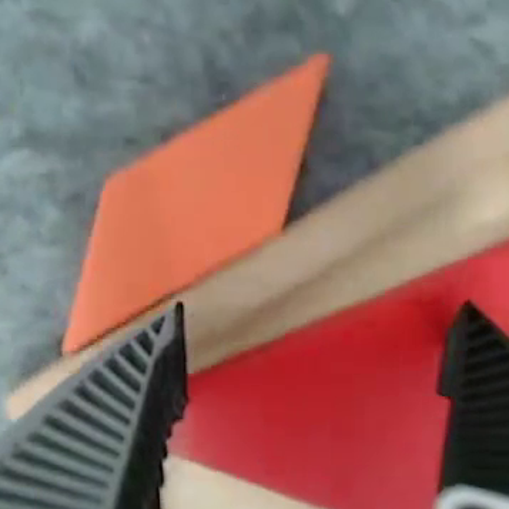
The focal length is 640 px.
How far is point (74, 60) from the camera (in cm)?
11.7
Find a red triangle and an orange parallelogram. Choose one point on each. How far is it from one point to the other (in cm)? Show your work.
Red triangle: at (362, 387), depth ≈ 12.4 cm
Orange parallelogram: at (198, 200), depth ≈ 12.0 cm
Offset across the image ≈ 4.7 cm
Depth offset = 12.4 - 12.0 = 0.4 cm
Distance = √(offset across the image² + depth offset²) = √(4.7² + 0.4²) = 4.7 cm
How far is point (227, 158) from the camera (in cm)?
11.9
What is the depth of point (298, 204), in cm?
12.2
